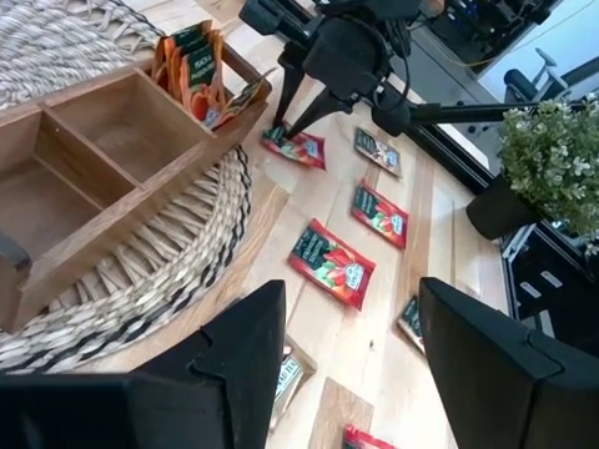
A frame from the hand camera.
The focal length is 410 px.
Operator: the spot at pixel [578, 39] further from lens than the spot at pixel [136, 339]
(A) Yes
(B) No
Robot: (A) Yes
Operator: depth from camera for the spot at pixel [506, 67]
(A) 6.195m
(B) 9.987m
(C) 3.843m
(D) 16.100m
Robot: (C) 3.843m
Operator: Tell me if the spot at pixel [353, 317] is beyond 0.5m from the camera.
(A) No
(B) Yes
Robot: (A) No
